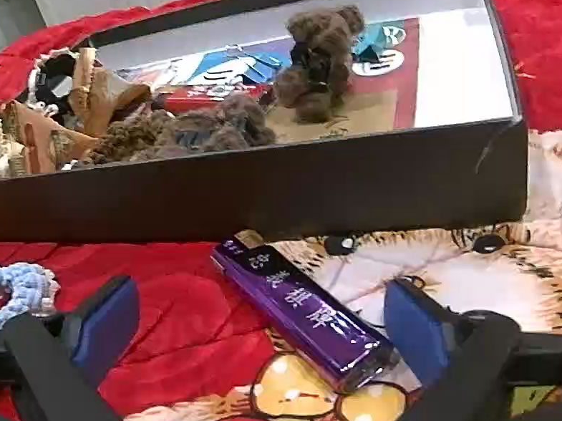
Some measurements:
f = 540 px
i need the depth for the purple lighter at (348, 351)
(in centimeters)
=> Approx. 14 centimeters
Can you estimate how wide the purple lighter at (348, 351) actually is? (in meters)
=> Approx. 0.02 meters
